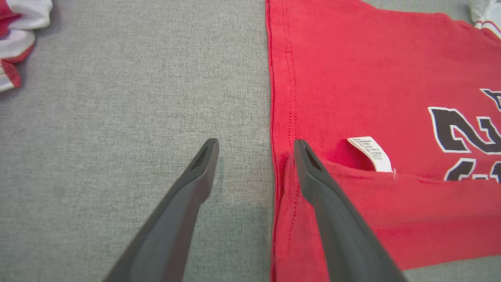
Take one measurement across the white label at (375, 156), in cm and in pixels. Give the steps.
Physical size ≈ 3.3 cm
Edge pixels: (358, 137), (390, 172)
Size in pixels = √((390 − 358)² + (172 − 137)²) = 47 px
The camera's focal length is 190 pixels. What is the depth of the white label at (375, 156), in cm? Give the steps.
Distance = focal length × physical size ÷ size in pixels = 190 × 3.3 ÷ 47 = 13.3 cm
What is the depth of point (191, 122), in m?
0.138
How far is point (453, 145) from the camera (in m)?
0.153
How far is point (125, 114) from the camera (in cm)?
13.5
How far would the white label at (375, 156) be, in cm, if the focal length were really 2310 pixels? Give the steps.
Distance = focal length × physical size ÷ size in pixels = 2310 × 3.3 ÷ 47 = 162.2 cm
